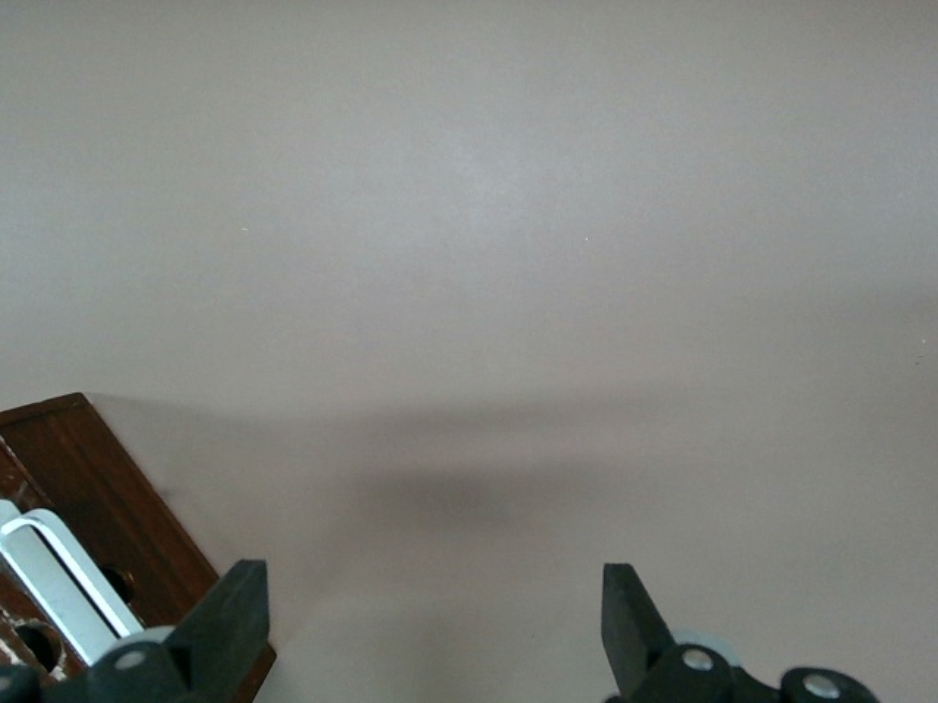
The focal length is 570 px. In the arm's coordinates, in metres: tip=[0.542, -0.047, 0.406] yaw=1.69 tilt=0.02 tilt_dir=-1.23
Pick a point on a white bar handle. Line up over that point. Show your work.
White bar handle: pixel (59, 585)
Spot straight below the gripper: (467, 340)
Offset right in the picture ≈ -0.311 m
Offset up in the picture ≈ -0.162 m
Picture right, in the arm's axes = (cos(yaw), sin(yaw)) = (cos(1.69), sin(1.69)) = (-0.119, 0.993)
Picture up, in the arm's axes = (-sin(yaw), cos(yaw)) = (-0.993, -0.119)
Move = offset right × picture right + offset up × picture up = -0.311 × (-0.119, 0.993) + (-0.162) × (-0.993, -0.119) = (0.198, -0.290) m
New position = tip + move = (0.542, -0.047) + (0.198, -0.290) = (0.740, -0.337) m
Length of the move = √(0.198² + (-0.290)²) = 0.351 m
Already lined up (within 0.02 m)? 0.351 ≥ 0.02, so no
